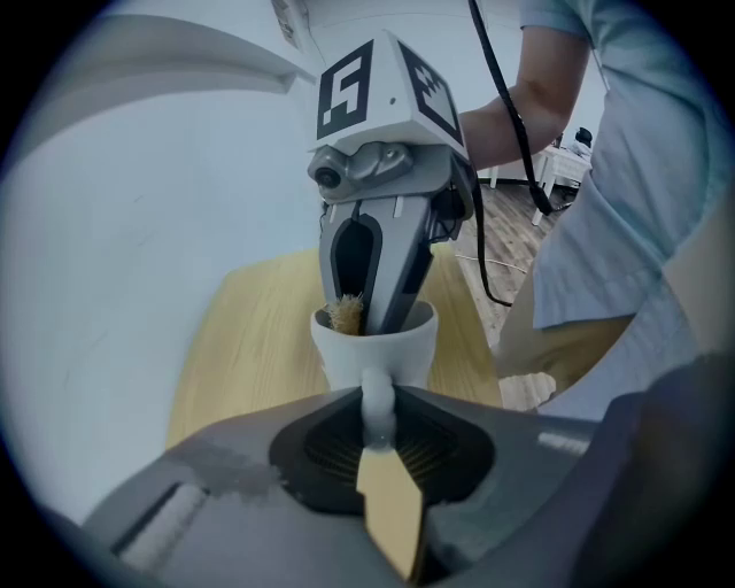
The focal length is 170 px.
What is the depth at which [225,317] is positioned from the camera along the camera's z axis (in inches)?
12.72

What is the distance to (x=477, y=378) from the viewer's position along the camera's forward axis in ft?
0.54

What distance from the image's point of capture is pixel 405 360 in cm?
11.0

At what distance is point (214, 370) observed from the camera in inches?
9.73

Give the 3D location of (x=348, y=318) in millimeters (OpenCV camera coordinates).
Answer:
(-14, 14, 110)

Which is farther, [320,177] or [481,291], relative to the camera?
[481,291]

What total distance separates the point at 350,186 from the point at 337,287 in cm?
7.3

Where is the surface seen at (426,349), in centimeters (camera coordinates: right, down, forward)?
(4.0, 3.8, 11.6)

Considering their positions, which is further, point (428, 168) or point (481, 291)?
point (481, 291)

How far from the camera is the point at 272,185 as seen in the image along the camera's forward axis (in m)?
0.70

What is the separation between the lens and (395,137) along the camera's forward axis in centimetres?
7.3

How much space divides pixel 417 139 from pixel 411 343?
0.12 metres

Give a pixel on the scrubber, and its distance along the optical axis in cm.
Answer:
(345, 312), 11.0 cm

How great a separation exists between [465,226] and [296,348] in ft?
4.95

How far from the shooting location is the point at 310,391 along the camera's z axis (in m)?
0.20

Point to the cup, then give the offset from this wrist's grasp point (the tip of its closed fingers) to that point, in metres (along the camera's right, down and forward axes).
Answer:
[374,342], offset (-0.005, -0.024, -0.003)

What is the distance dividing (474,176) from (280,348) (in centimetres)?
30.6

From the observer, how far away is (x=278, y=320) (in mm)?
280
